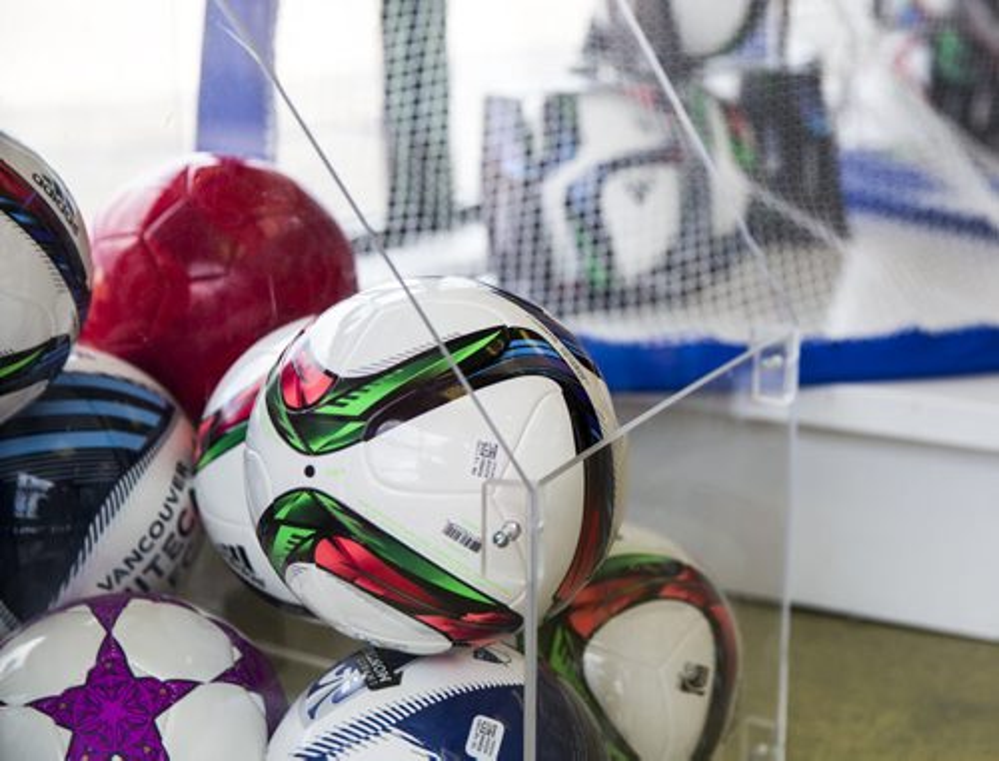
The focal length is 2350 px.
The camera sees the red soccer ball seen at [210, 268] at a depth of 172 cm.
The camera sees pixel [458, 224] at a depth of 226 cm.
The camera sees the blue and white soccer ball seen at [432, 710] at a depth of 147 cm.
The camera sees the white soccer ball seen at [430, 466] at a depth of 143 cm.
The camera sees pixel [298, 466] at a depth of 146 cm.
